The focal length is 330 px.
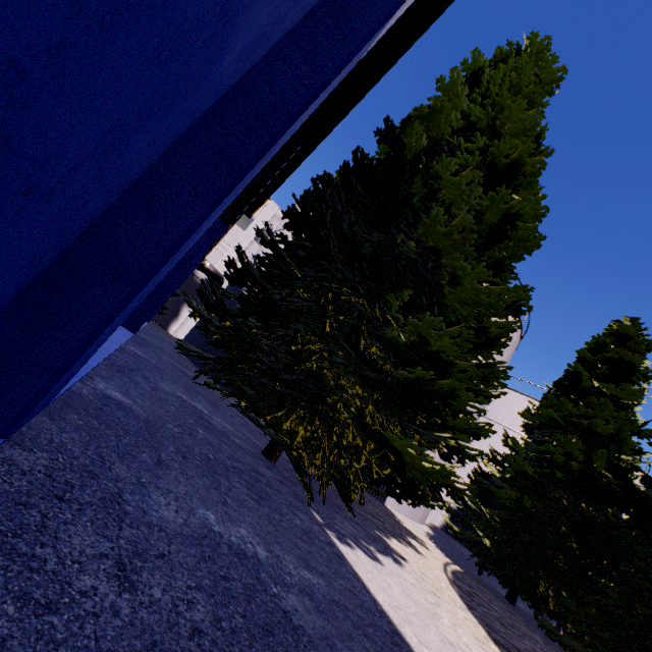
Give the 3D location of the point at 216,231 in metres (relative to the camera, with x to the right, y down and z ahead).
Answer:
(-4.04, -3.47, 12.02)

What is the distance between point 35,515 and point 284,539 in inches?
102

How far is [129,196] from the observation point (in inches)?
90.3

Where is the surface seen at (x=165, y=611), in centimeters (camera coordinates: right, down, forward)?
(-86, 153, 175)

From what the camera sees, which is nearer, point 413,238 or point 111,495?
point 111,495

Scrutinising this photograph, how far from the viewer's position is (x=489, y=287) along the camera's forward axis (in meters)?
5.72

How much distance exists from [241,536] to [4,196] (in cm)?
311

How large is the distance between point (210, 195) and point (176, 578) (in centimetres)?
263

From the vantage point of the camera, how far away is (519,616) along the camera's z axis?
9.68 metres

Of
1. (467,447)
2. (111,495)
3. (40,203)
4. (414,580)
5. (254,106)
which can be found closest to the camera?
(40,203)

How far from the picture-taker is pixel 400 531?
32.6 ft

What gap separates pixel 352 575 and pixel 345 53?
18.6 feet

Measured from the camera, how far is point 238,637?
192cm

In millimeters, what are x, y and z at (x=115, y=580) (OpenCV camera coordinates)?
(-1113, 1345, 1725)

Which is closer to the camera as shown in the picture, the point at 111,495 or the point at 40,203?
the point at 40,203

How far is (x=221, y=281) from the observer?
28359mm

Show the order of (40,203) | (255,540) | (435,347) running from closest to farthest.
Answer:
(40,203)
(255,540)
(435,347)

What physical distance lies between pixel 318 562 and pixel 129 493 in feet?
7.51

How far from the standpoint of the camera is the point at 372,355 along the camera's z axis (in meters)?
7.04

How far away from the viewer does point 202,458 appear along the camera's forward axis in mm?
4305

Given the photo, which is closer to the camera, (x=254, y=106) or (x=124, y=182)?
(x=124, y=182)

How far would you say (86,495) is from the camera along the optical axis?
218 cm

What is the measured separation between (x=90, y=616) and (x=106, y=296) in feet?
5.79
